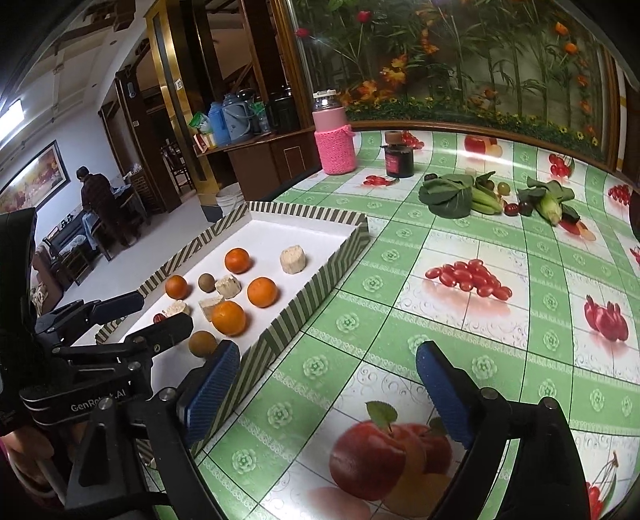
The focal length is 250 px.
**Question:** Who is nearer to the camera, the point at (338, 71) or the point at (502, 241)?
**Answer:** the point at (502, 241)

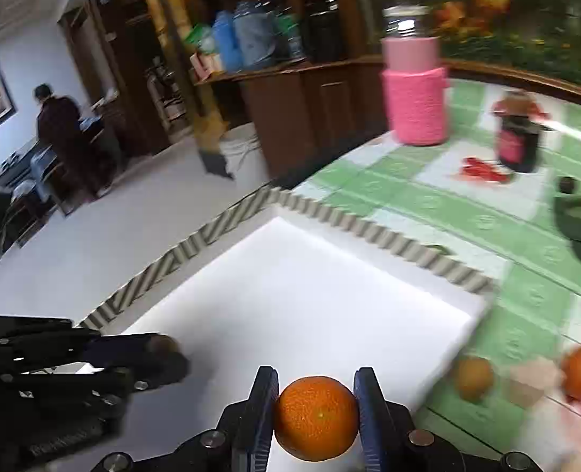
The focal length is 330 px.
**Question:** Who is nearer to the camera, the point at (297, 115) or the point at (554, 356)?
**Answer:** the point at (554, 356)

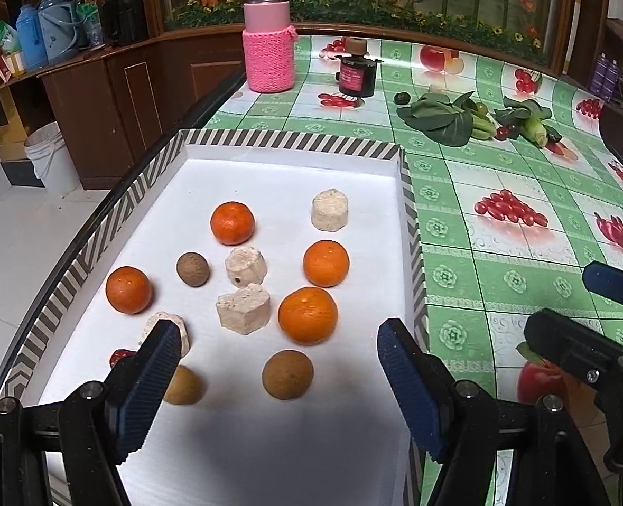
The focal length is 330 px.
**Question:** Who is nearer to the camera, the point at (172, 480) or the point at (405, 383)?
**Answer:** the point at (405, 383)

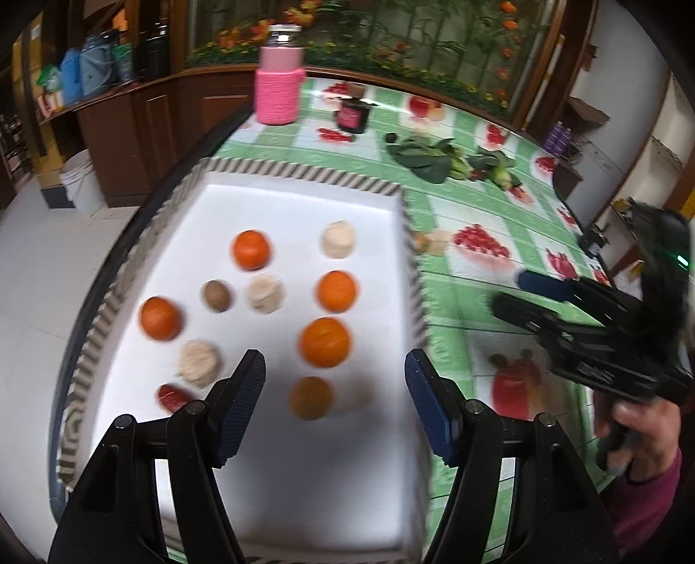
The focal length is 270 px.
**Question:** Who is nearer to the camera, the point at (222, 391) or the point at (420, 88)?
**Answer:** the point at (222, 391)

